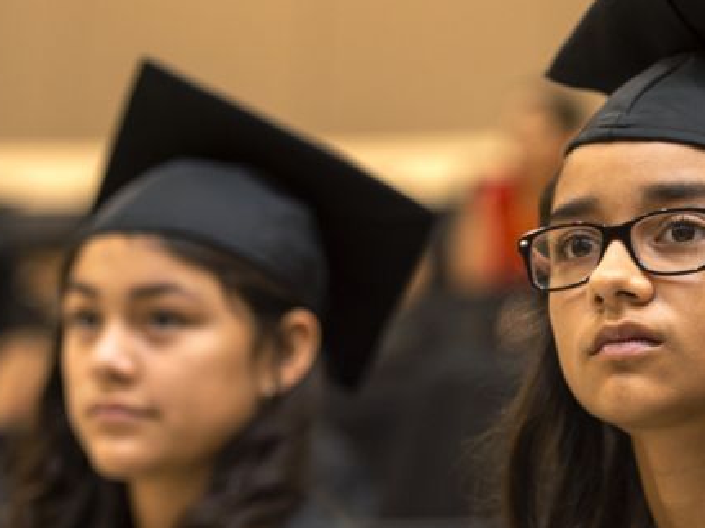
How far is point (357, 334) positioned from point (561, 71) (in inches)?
53.8

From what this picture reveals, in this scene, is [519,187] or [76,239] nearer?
[76,239]

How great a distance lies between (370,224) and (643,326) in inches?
76.4

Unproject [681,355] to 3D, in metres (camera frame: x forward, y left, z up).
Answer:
(3.40, -0.32, -0.09)

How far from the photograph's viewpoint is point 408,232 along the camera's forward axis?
5.28 metres

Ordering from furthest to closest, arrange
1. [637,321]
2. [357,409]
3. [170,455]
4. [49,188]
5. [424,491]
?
[49,188], [357,409], [424,491], [170,455], [637,321]

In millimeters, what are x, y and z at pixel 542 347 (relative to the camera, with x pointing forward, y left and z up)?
(3963, -218, -96)

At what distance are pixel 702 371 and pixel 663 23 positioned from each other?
51 centimetres

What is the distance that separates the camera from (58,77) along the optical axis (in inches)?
733

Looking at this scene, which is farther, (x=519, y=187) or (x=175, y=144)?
(x=519, y=187)

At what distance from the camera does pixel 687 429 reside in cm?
359

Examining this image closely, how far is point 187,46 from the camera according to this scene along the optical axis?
719 inches

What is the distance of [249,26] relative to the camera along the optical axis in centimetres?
1824

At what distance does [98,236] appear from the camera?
5.20m

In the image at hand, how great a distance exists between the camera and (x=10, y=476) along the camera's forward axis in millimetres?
6210

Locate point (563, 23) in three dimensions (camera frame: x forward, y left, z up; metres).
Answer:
(17.49, -1.07, 1.22)

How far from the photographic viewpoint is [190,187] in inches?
206

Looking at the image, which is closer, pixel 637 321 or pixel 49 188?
pixel 637 321

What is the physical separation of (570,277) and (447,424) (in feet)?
11.5

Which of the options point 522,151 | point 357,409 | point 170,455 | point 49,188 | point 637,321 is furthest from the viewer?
point 49,188

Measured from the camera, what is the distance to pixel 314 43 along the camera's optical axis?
1837cm

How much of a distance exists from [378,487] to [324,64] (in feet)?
32.4

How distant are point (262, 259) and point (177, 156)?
0.36 meters
